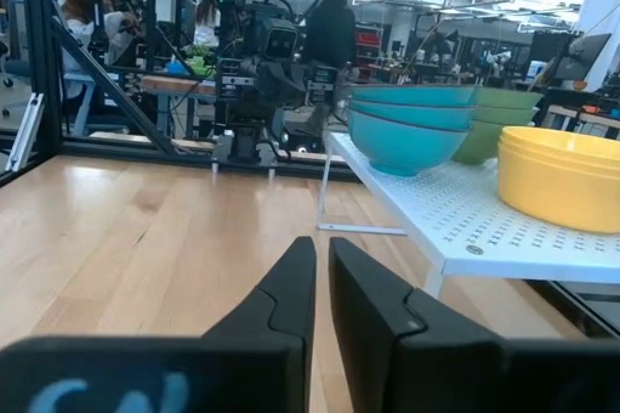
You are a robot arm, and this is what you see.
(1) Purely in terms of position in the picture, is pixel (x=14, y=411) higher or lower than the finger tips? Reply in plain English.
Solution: Pixel (x=14, y=411) is lower in the picture.
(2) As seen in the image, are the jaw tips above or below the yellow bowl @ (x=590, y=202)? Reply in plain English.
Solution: The jaw tips appear below the yellow bowl @ (x=590, y=202) in the image.
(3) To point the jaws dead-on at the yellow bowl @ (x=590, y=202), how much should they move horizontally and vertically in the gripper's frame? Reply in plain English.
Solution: The alignment correction needed for the yellow bowl @ (x=590, y=202) in the end effector's frame is 0.218 metres to the right and 0.049 metres down.
